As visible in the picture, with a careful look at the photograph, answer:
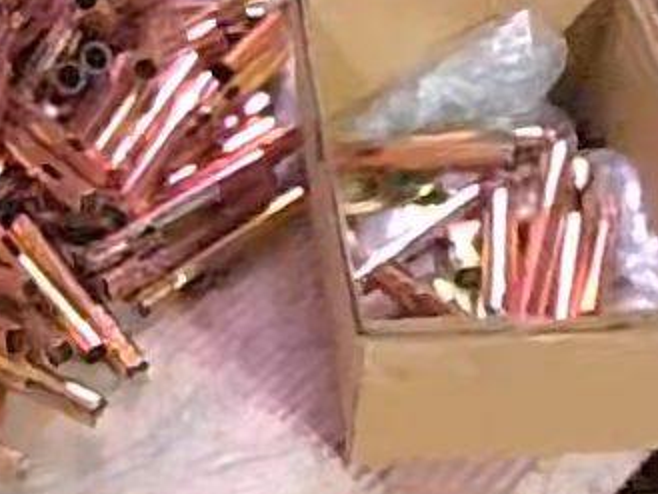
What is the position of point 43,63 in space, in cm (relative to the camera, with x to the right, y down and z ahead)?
(-12.0, -7.8, 49.1)

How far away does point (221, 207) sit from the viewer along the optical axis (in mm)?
476

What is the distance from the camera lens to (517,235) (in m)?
0.44

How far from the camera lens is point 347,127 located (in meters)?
0.49

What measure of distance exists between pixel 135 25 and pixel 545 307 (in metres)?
0.22

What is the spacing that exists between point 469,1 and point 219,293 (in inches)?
6.10

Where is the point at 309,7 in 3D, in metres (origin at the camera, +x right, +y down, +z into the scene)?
(-0.009, -0.097, 0.484)

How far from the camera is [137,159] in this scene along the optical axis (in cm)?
46.4

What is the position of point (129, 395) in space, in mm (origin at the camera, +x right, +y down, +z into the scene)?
(-73, 54, 431)

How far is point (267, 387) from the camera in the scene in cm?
43.3

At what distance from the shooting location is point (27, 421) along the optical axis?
16.49 inches

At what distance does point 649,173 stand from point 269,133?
15.0 centimetres

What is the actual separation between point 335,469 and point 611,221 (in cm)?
14.1

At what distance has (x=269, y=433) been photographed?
42.0 centimetres

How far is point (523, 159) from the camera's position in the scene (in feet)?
1.52

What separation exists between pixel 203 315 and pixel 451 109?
0.438ft

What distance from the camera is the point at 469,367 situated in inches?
14.73
